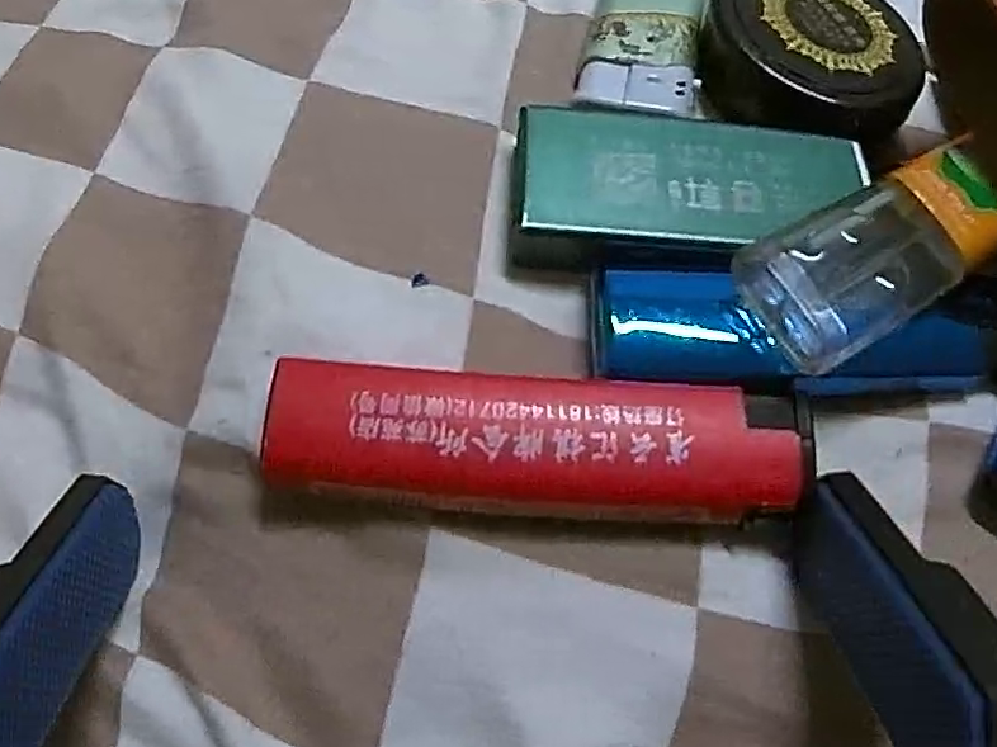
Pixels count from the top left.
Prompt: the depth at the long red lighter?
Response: 101 millimetres

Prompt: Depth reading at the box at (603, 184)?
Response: 127 millimetres

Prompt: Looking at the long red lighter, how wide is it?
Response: 18 millimetres

